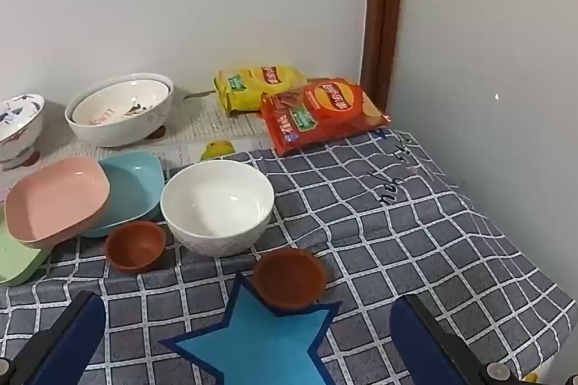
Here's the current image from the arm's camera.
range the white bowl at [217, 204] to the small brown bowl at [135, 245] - 11 centimeters
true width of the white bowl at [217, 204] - 12 centimeters
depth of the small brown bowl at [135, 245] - 39 centimeters
